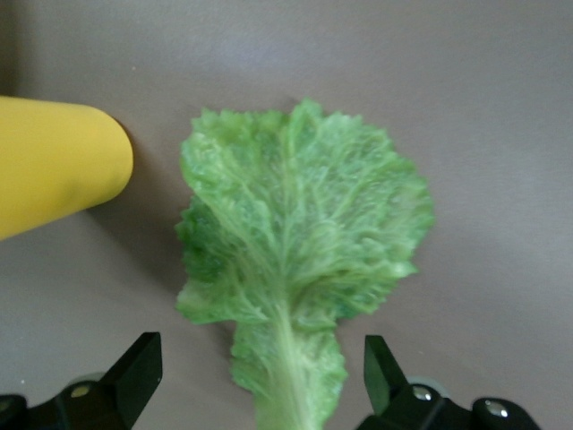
**whats the distance to the lettuce at pixel x=305, y=223 from the gripper fingers
1. 4.7 inches
2. 1.2 inches
3. 0.6 inches
4. 2.4 inches**
4

**Operator question: is the yellow squeeze bottle at pixel x=66, y=156 to the gripper's left in this view?
1. Yes
2. No**
1

**tell me up or down in the wrist image to point at the yellow squeeze bottle at pixel x=66, y=156
1. up
2. down**
1

